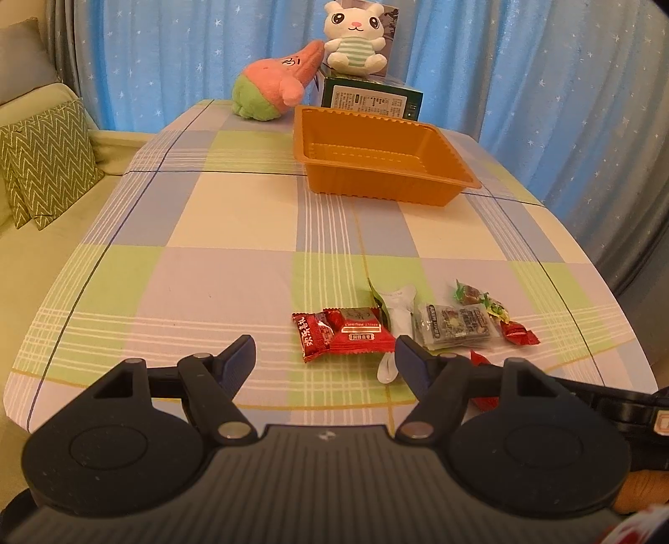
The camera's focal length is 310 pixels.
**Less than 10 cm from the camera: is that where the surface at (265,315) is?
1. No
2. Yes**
1. No

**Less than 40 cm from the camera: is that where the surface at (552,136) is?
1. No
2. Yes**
1. No

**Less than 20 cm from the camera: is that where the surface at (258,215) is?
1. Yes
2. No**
2. No

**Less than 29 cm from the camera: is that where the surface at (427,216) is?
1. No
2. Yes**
1. No

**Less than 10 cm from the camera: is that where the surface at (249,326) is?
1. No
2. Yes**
1. No

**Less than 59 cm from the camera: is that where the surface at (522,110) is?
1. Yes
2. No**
2. No

